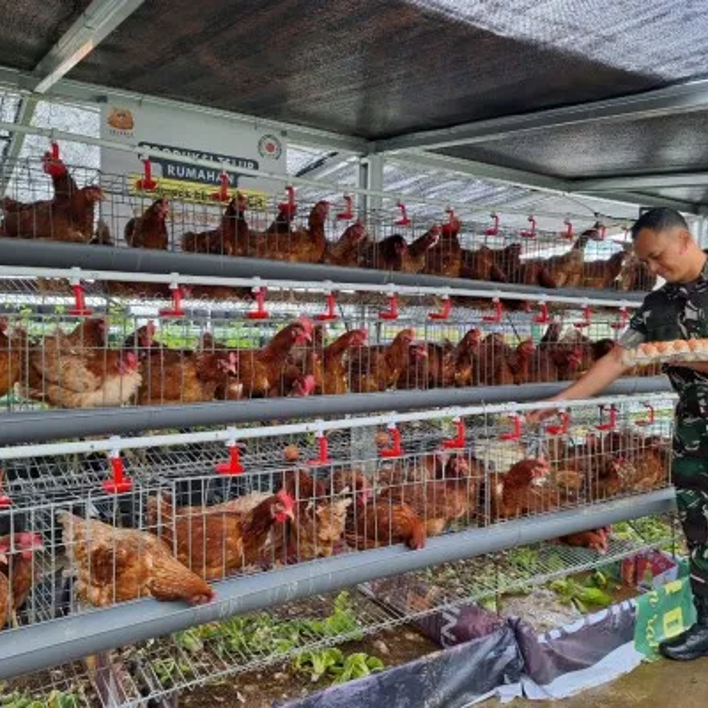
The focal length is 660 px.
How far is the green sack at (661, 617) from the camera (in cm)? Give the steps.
Opposite edges: (685, 577), (647, 657)
Real size: about 39.9 cm
Apparent size = sqrt((685 - 647)^2 + (657 - 577)^2) = 89 px
Distance from the camera = focal length * real size / apparent size = 660 * 39.9 / 89 = 295.9 cm
